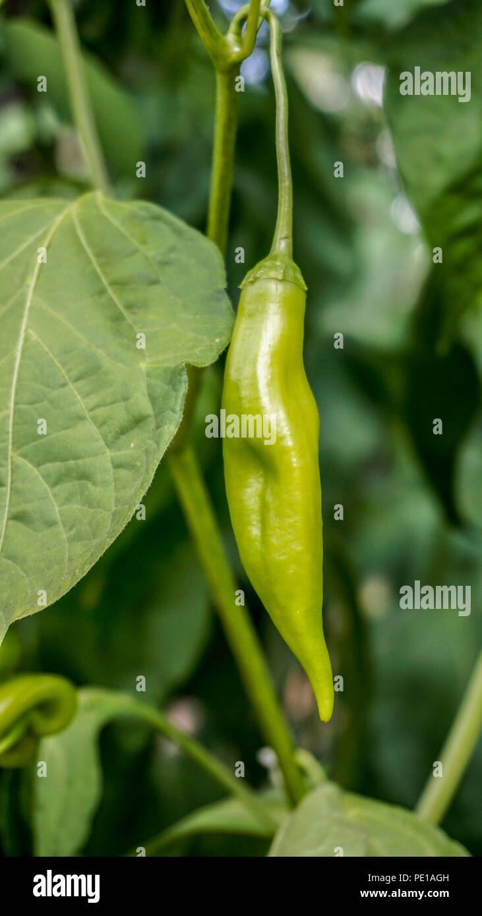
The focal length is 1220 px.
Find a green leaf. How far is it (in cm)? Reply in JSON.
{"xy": [357, 829], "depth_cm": 28.9}
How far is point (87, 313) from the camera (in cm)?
24.4
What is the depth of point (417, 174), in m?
0.334
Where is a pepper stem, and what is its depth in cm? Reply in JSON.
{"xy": [281, 147], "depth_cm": 24.5}
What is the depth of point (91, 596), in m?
0.408
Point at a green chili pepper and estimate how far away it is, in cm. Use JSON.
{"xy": [294, 451], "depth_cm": 23.6}
